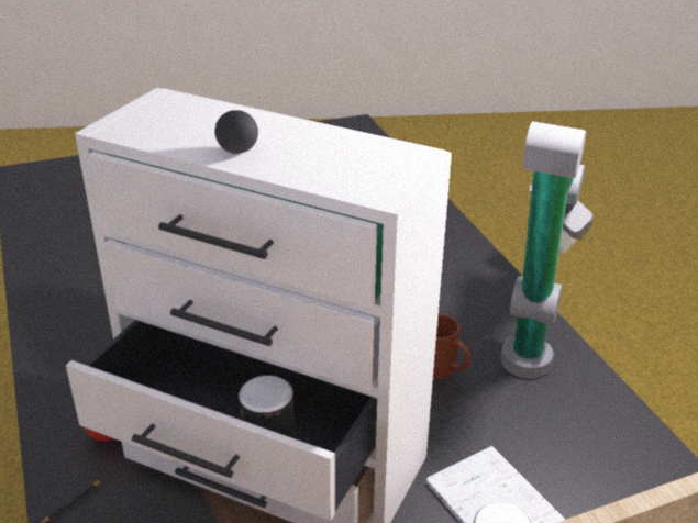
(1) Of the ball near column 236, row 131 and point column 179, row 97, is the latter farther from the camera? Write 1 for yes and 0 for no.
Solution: 1
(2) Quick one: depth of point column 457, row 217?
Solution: 212 cm.
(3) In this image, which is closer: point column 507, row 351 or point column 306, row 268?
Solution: Point column 306, row 268.
